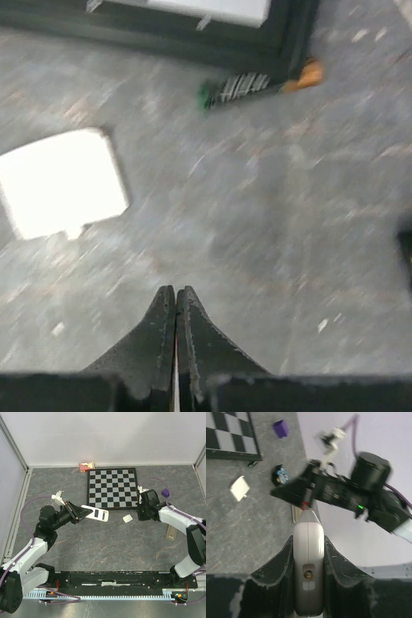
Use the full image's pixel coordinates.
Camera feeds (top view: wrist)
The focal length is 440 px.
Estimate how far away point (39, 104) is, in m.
0.171
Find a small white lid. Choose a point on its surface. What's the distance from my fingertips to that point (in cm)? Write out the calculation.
Where the fingertips would meet: at (176, 294), depth ≈ 15.0 cm
Small white lid: at (59, 183), depth ≈ 17.8 cm
Ahead = object depth − fingertip depth = 17.8 − 15.0 = 2.8 cm
Right of the fingertips ≈ -4.8 cm
Down from the fingertips ≈ -4.2 cm
Distance = √(ahead² + right² + down²) = √(2.8² + (-4.8)² + (-4.2)²) = 7.0 cm
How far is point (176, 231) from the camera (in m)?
0.181
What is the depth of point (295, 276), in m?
0.181
